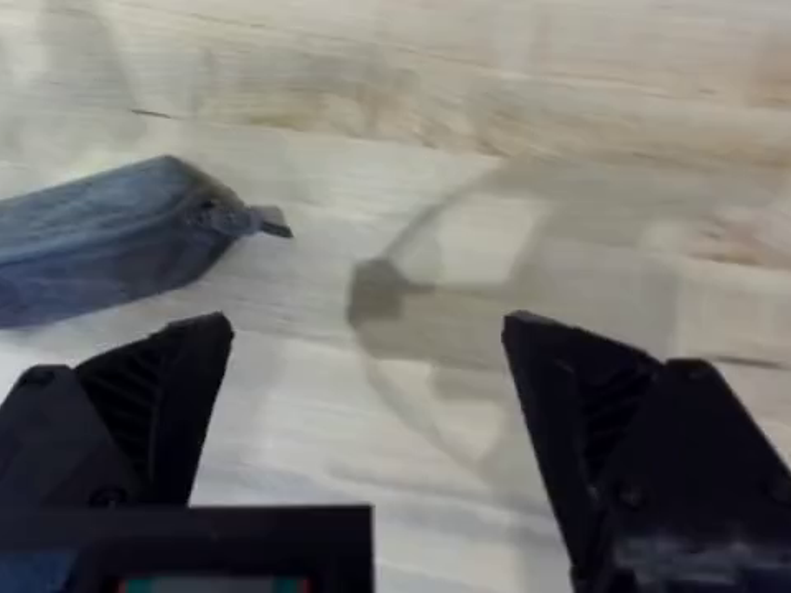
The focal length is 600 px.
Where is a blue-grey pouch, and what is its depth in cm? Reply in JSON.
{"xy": [98, 241], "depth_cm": 32.7}
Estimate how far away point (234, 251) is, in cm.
40.3
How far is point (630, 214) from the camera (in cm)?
36.1
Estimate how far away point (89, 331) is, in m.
0.427
